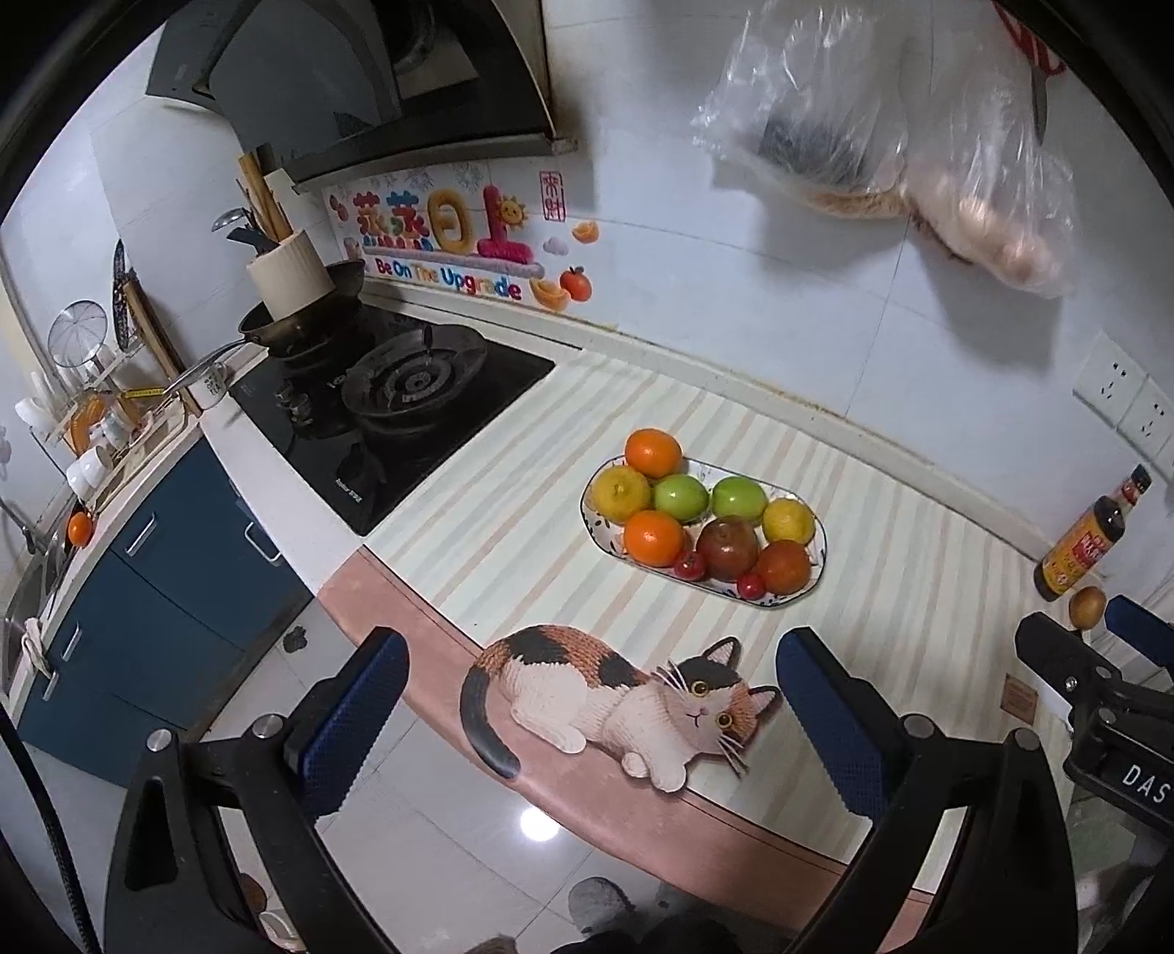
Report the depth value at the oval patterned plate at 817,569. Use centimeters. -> Looks like 42.8 centimeters.
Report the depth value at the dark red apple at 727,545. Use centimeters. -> Looks like 41.7 centimeters.
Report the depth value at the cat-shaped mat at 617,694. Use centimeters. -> Looks like 39.4 centimeters.
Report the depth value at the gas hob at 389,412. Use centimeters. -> Looks like 60.1 centimeters.
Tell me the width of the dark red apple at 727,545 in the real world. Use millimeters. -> roughly 58 millimeters
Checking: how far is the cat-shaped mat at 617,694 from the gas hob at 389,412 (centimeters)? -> About 48.8 centimeters, straight-line.
